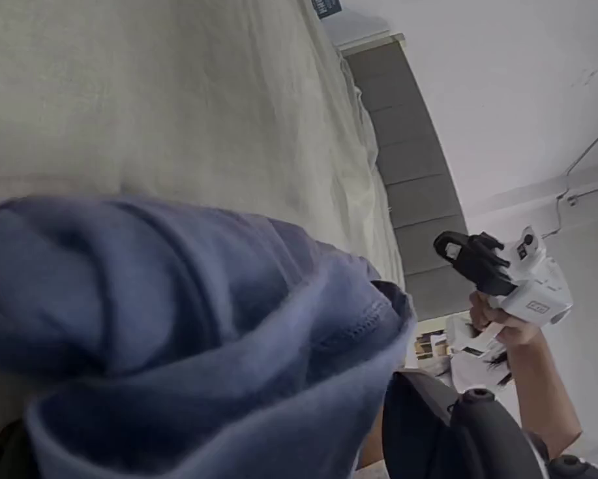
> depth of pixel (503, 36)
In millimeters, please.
Approximately 1541mm.
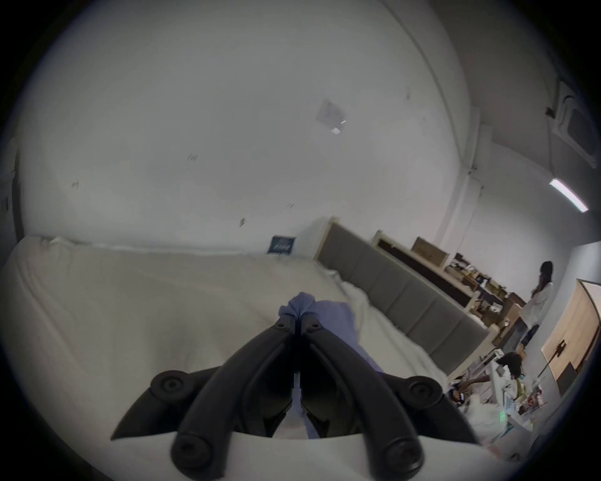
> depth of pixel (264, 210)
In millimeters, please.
Approximately 997mm.
